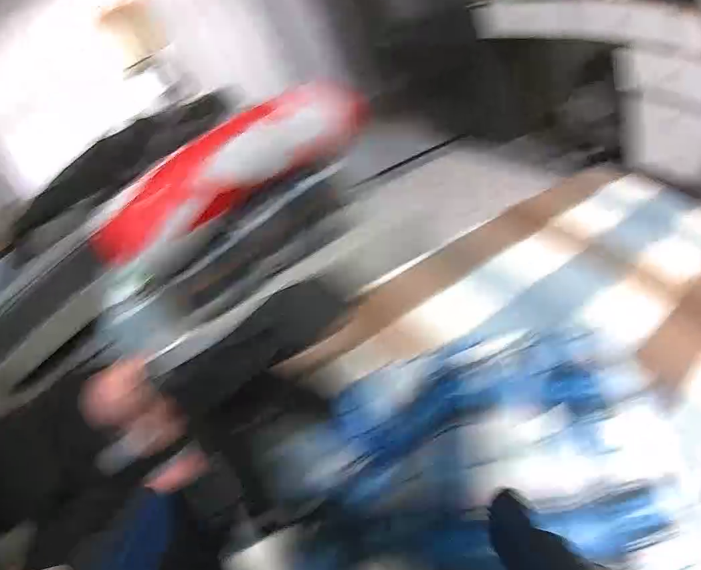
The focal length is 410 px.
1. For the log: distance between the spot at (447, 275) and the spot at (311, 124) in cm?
20.0
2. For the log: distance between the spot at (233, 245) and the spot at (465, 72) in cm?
185.9
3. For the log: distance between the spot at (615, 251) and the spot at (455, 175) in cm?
135.2
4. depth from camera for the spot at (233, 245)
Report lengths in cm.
38.8
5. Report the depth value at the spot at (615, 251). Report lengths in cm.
37.7
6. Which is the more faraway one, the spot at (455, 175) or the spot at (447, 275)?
spot at (455, 175)
